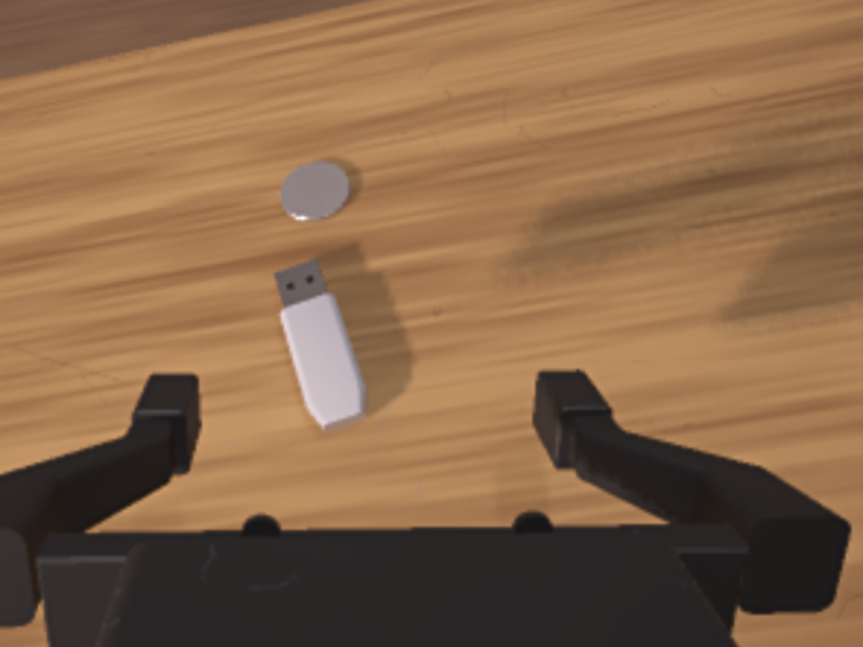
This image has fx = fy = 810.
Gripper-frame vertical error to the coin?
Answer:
up 24 millimetres
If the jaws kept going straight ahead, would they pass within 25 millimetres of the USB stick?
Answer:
yep
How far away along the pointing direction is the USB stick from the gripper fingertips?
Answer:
39 millimetres
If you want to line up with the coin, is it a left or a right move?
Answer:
left
